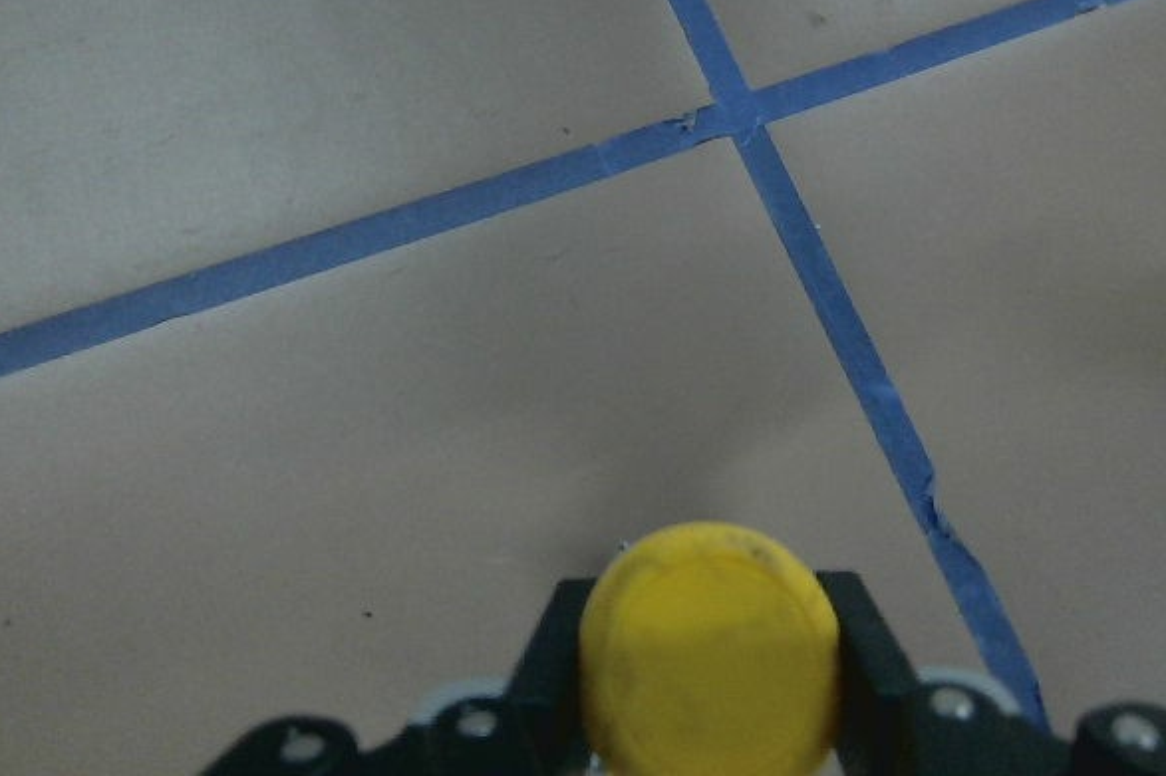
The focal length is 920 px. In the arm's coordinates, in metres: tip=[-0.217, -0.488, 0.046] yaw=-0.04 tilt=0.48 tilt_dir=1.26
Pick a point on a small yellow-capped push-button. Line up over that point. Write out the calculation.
Small yellow-capped push-button: pixel (712, 677)
Going straight down, the gripper lands at: (701, 631)
Offset right in the image ≈ -0.005 m
Offset up in the image ≈ -0.006 m
Image right, in the arm's axes = (cos(yaw), sin(yaw)) = (cos(-0.04), sin(-0.04)) = (0.999, -0.040)
Image up, in the arm's axes = (-sin(yaw), cos(yaw)) = (0.040, 0.999)
Move = offset right × image right + offset up × image up = -0.005 × (0.999, -0.040) + (-0.006) × (0.040, 0.999) = (-0.005, -0.006) m
New position = tip + move = (-0.217, -0.488) + (-0.005, -0.006) = (-0.222, -0.494) m
Distance to move = √((-0.005)² + (-0.006)²) = 0.008 m
Lined up before the move (within 0.02 m)? 0.008 < 0.02, so yes
